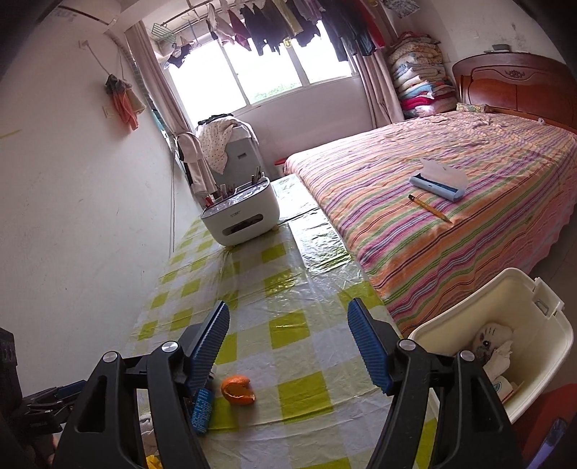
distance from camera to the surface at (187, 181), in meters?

1.626 meters

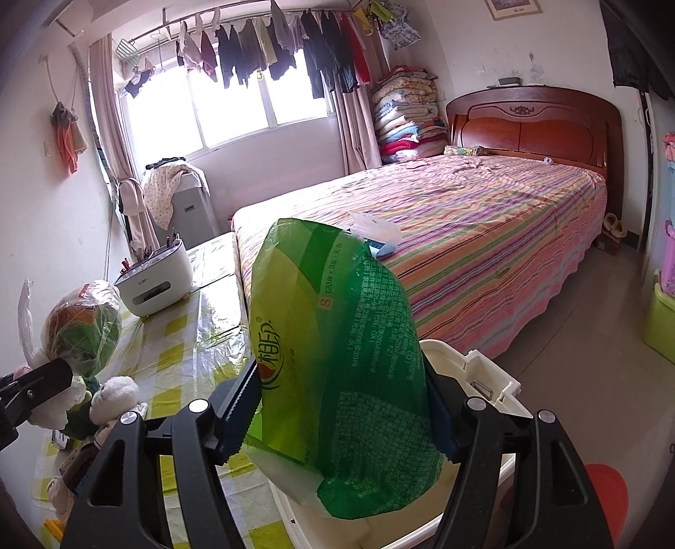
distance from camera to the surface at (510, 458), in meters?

0.141 meters

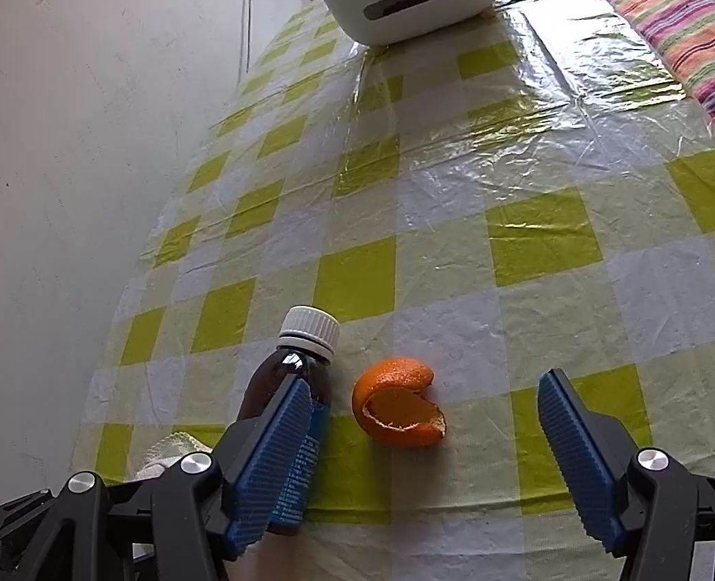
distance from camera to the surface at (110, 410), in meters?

0.329 meters

